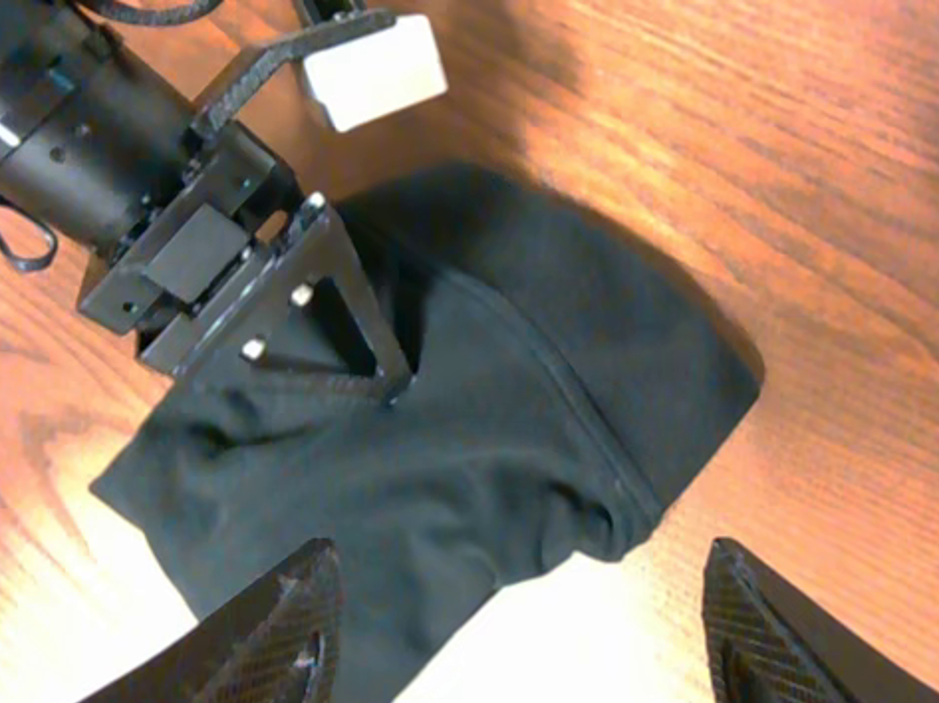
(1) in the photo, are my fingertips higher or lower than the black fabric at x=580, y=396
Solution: The fingertips are lower in the photo.
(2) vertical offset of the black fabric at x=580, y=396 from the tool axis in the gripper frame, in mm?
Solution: You'd move 56 millimetres down.
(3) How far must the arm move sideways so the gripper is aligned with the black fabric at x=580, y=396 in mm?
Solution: My estimate is 24 millimetres right.
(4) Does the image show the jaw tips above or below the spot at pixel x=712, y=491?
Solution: In the image, the jaw tips are below the spot at pixel x=712, y=491.
